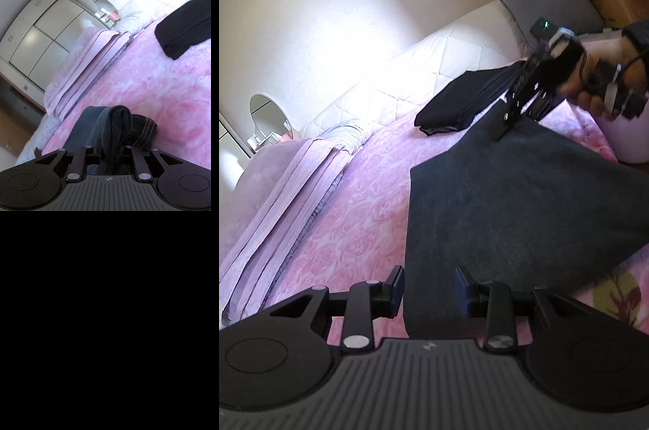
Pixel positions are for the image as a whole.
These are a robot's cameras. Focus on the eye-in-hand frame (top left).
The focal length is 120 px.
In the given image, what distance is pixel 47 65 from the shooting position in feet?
5.866

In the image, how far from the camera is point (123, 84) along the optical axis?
0.414m

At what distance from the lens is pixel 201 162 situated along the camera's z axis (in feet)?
0.300

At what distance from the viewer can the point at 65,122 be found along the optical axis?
2.604 feet

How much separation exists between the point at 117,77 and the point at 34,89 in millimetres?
1946

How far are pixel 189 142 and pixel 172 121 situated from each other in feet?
0.166

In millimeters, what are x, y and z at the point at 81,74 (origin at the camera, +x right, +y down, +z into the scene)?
(-143, -183, 680)

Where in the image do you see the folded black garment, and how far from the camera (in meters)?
(193, 27), 0.176 meters

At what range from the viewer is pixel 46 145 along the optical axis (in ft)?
2.841

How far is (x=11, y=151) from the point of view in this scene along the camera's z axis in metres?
1.570

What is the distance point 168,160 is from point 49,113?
822 mm

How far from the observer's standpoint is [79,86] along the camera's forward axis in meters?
0.712

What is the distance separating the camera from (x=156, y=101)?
9.12 inches

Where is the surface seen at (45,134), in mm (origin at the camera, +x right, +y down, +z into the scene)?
(-497, 233, 868)

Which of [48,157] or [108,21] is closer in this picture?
[48,157]

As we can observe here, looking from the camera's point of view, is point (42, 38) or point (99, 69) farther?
point (42, 38)

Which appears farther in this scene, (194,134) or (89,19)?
(89,19)

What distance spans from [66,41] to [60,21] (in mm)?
387
